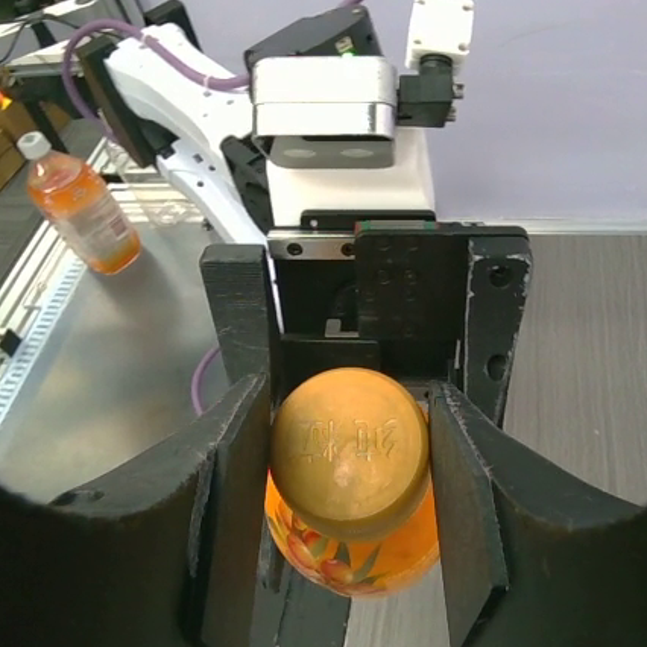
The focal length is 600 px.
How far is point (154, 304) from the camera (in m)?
0.79
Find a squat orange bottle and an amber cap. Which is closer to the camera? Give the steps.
Squat orange bottle: at (73, 196), depth ≈ 72.8 cm
Amber cap: at (350, 442), depth ≈ 13.2 cm
Compare the depths: 13.2 < 72.8
Closer to the camera: amber cap
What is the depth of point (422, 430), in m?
0.14
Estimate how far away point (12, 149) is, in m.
2.44
